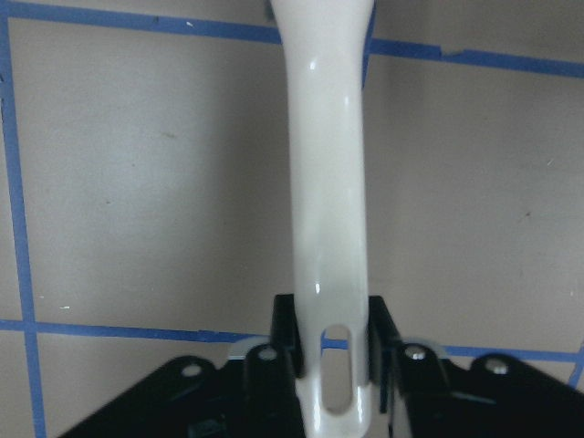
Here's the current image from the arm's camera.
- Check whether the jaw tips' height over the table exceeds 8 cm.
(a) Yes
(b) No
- a
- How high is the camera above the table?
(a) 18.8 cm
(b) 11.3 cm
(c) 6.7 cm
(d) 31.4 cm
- d
